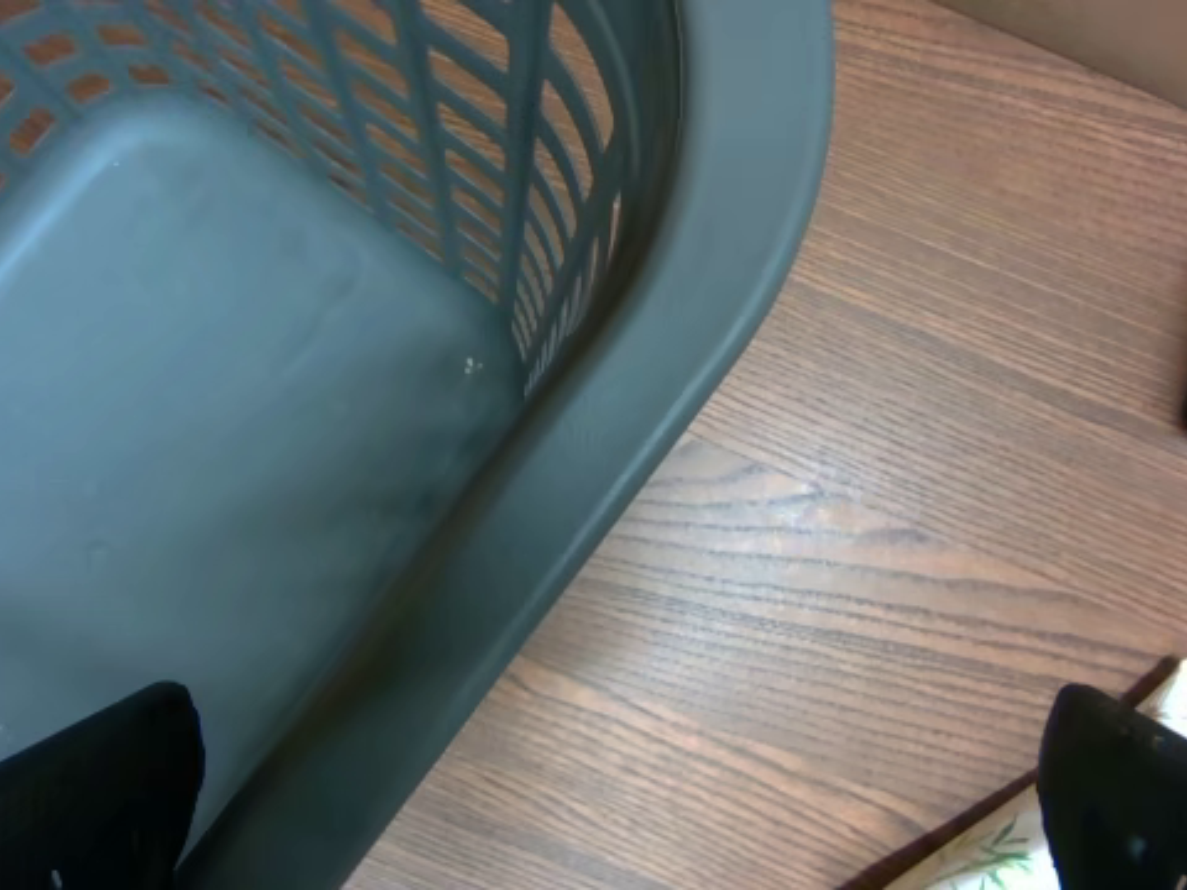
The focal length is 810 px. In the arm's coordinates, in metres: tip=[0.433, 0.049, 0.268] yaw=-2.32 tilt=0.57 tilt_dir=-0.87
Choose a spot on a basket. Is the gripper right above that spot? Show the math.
Basket: at (297, 275)
Where the gripper would land: (562, 589)
Gap right in the picture ~ -0.121 m
Gap up in the picture ~ 0.137 m
Picture right, in the arm's axes = (cos(yaw), sin(yaw)) = (cos(-2.32), sin(-2.32)) = (-0.681, -0.732)
Picture up, in the arm's axes = (-sin(yaw), cos(yaw)) = (0.732, -0.681)
Move = gap right * picture right + gap up * picture up = -0.121 * (-0.681, -0.732) + 0.137 * (0.732, -0.681) = (0.183, -0.005) m
Target = tip + move = (0.433, 0.049) + (0.183, -0.005) = (0.616, 0.044) m
Length of the move = sqrt(0.183**2 + (-0.005)**2) = 0.183 m
Lined up (within 0.02 m)? 0.183 >= 0.02, so no
